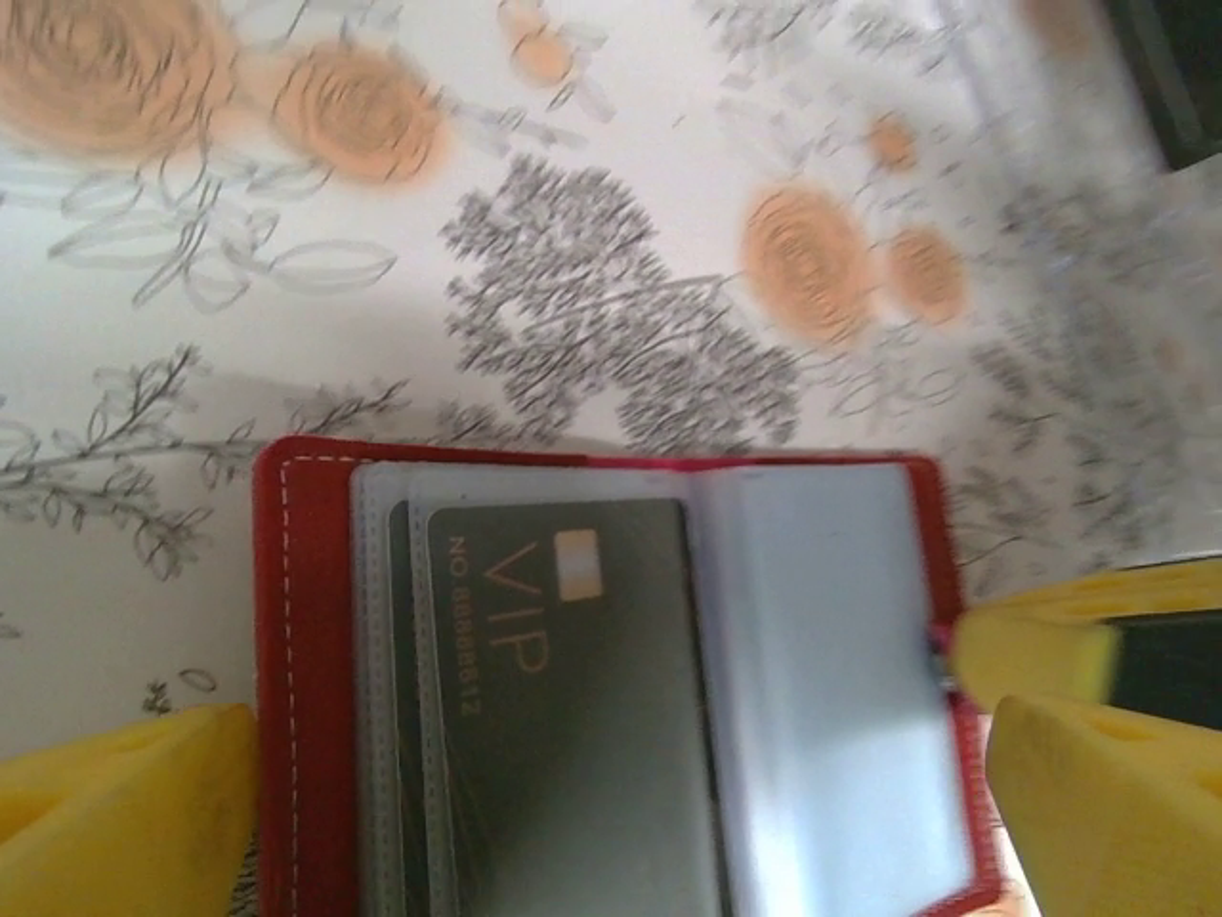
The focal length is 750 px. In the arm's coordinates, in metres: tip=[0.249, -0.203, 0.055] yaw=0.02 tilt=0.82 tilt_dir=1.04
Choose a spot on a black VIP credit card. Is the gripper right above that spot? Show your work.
Black VIP credit card: pixel (575, 726)
Spot straight below the gripper: (553, 713)
Error right in the image ≈ 0.005 m
Error up in the image ≈ -0.002 m
Image right, in the arm's axes = (cos(yaw), sin(yaw)) = (cos(0.02), sin(0.02)) = (1.000, 0.020)
Image up, in the arm's axes = (-sin(yaw), cos(yaw)) = (-0.020, 1.000)
Move = error right · image right + error up · image up = 0.005 · (1.000, 0.020) + (-0.002) · (-0.020, 1.000) = (0.005, -0.002) m
Target = tip + move = (0.249, -0.203) + (0.005, -0.002) = (0.254, -0.205) m
Distance to move = √(0.005² + (-0.002)²) = 0.005 m
Lined up (within 0.02 m)? 0.005 < 0.02, so yes
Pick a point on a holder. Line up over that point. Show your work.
Holder: pixel (308, 669)
Spot straight below the gripper: (553, 713)
Error right in the image ≈ -0.035 m
Error up in the image ≈ 0.008 m
Image right, in the arm's axes = (cos(yaw), sin(yaw)) = (cos(0.02), sin(0.02)) = (1.000, 0.020)
Image up, in the arm's axes = (-sin(yaw), cos(yaw)) = (-0.020, 1.000)
Move = error right · image right + error up · image up = -0.035 · (1.000, 0.020) + 0.008 · (-0.020, 1.000) = (-0.035, 0.007) m
Target = tip + move = (0.249, -0.203) + (-0.035, 0.007) = (0.214, -0.196) m
Distance to move = √((-0.035)² + 0.007²) = 0.036 m
Lined up to begin with (within 0.02 m)? 0.036 ≥ 0.02, so no
